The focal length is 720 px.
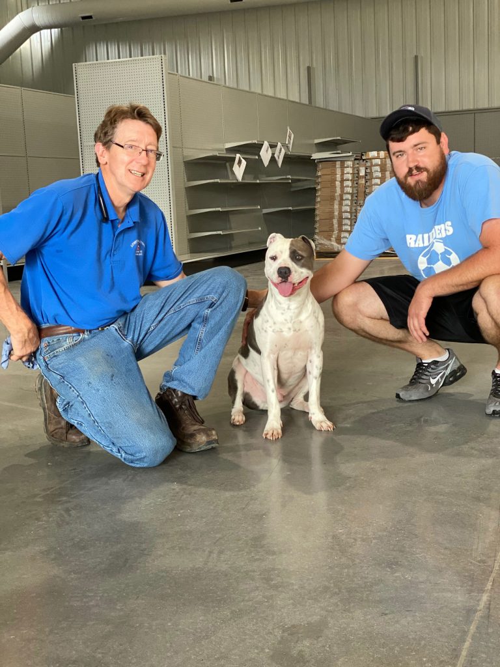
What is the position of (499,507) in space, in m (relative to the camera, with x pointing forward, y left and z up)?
(2.10, -0.73, -0.51)

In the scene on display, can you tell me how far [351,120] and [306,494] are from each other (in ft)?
43.7

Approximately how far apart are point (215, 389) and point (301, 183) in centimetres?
960

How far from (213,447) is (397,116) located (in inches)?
60.9

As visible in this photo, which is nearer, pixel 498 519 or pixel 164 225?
pixel 498 519

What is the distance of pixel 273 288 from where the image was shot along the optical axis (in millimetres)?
2863

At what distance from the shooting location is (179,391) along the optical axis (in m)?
2.80

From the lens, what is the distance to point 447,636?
146 centimetres

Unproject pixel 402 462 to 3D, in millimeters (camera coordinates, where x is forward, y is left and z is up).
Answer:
(2510, -531, -449)

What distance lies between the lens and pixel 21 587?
175 cm

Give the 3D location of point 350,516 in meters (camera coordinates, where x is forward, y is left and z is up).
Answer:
(2.08, -0.29, -0.53)

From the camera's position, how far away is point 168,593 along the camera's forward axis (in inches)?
66.2

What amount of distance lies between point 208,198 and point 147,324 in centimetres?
665

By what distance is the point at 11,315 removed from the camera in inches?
95.9

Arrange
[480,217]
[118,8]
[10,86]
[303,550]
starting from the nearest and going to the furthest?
[303,550]
[480,217]
[10,86]
[118,8]

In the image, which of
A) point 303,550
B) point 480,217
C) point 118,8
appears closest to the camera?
point 303,550

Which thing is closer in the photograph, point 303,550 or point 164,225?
point 303,550

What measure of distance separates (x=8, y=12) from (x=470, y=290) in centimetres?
1532

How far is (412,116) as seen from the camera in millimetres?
2961

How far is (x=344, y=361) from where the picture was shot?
4.13 metres

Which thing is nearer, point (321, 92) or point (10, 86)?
point (10, 86)

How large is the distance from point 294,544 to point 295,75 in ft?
48.1

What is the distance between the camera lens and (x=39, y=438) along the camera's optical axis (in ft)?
9.70
